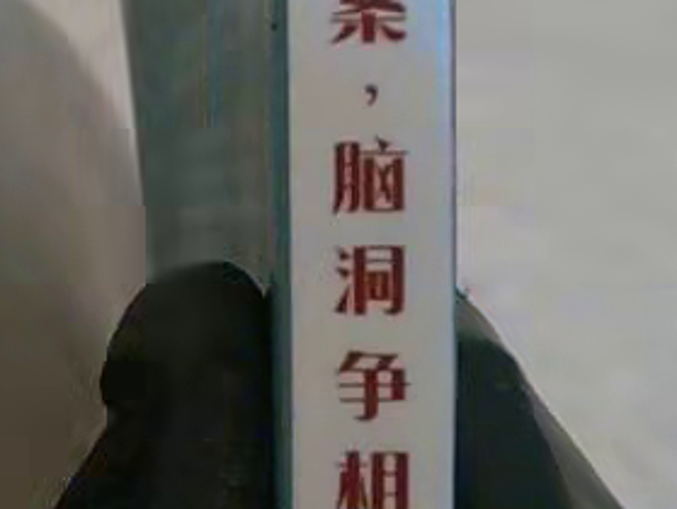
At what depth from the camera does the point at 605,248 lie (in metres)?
0.38

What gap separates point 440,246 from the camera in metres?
0.06

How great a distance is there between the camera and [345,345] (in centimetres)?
6.2

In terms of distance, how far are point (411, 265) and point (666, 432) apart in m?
0.27

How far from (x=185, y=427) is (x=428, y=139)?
26mm

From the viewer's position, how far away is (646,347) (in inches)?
13.44

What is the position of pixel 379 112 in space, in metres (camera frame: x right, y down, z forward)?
(0.002, -0.009, 0.063)

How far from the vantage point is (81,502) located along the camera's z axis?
0.07 m

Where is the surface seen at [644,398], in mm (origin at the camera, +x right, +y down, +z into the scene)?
(96, 46, 325)

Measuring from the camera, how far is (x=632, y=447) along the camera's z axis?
1.018 feet

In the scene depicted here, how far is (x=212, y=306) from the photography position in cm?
7.9

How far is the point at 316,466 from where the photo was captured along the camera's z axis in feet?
0.20

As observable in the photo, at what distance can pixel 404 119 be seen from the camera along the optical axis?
0.208 ft

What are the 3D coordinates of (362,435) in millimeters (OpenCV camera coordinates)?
(1, 11, 62)
